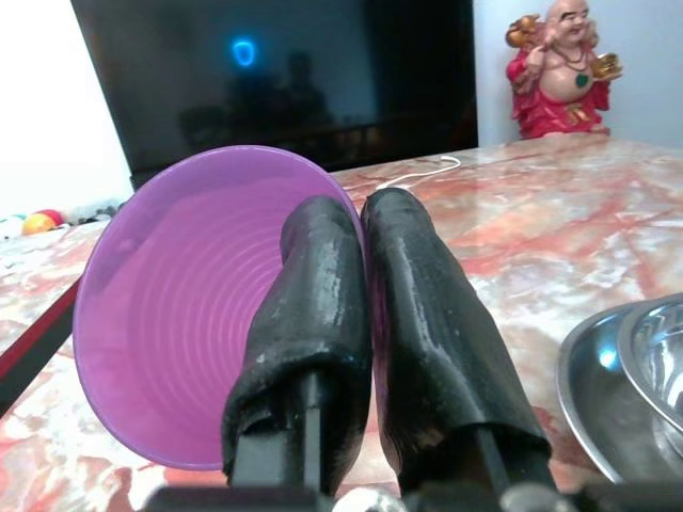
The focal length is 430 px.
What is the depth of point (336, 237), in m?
0.074
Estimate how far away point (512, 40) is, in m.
1.249
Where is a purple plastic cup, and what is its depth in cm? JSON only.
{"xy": [184, 266], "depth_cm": 11.7}
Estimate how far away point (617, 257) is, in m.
0.408
